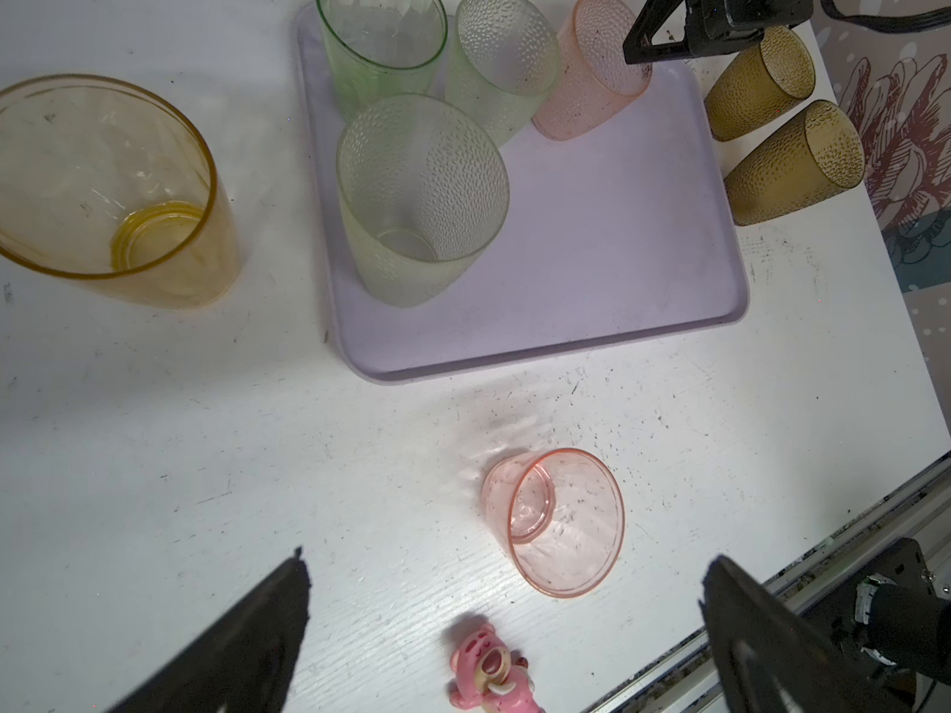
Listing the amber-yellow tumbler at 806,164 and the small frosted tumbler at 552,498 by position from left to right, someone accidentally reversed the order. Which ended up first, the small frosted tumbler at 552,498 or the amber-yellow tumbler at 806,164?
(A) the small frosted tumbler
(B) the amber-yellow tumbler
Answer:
(B) the amber-yellow tumbler
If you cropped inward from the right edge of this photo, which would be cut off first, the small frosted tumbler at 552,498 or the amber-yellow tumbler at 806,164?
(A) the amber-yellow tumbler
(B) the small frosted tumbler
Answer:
(A) the amber-yellow tumbler
